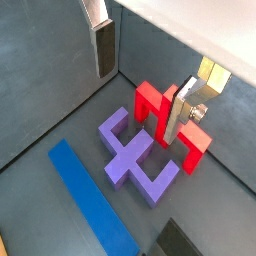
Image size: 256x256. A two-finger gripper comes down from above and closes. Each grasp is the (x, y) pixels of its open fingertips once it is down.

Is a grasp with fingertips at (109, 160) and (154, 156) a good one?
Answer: No

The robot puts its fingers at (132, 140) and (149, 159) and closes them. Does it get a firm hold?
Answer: Yes

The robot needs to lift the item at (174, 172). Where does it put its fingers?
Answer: [[109, 199], [145, 170]]

